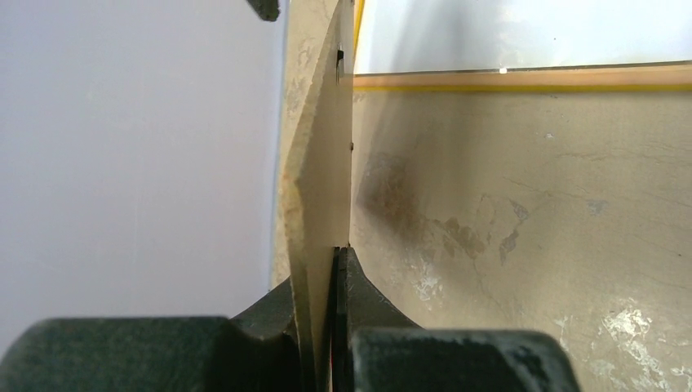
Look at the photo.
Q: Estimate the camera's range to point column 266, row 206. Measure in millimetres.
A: 710 mm.
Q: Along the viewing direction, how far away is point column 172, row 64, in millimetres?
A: 557 mm.
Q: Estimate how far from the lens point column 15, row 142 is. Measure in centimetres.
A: 44 cm.
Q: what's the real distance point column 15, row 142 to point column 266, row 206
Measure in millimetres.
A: 380 mm.
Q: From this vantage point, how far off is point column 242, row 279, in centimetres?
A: 69 cm.
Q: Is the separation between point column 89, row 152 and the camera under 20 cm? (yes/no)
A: No.
